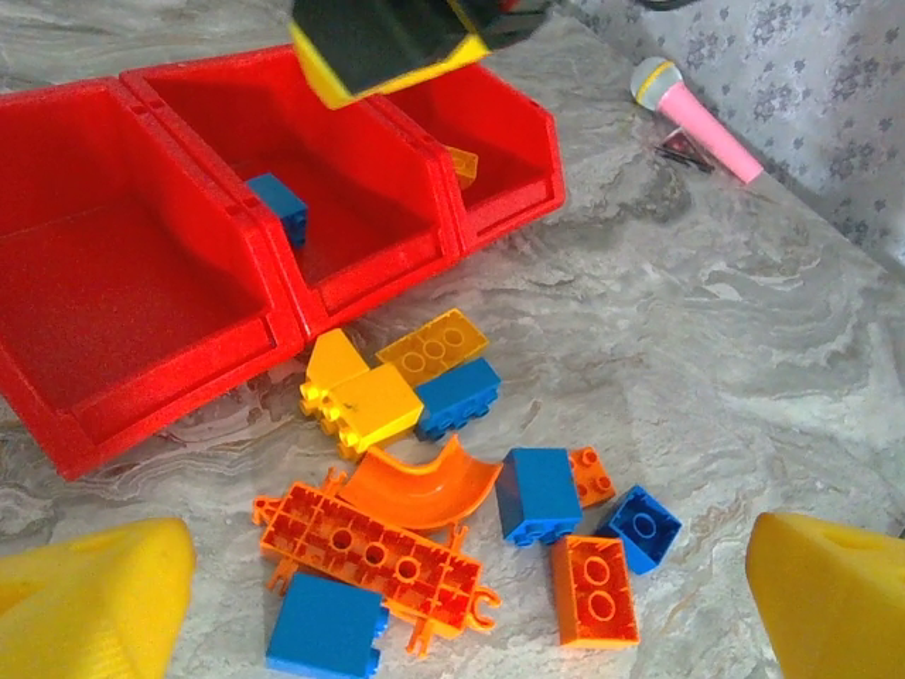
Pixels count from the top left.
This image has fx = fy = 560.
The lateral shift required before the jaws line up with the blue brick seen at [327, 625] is 54 mm left.
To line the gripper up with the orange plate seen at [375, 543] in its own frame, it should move 40 mm left and 118 mm down.
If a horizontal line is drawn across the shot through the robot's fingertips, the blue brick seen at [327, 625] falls below it.
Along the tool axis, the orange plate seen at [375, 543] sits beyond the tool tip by 115 mm.
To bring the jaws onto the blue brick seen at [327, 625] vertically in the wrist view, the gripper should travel 123 mm down.
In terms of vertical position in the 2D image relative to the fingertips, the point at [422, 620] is further down.
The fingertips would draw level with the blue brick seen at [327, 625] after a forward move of 78 mm.
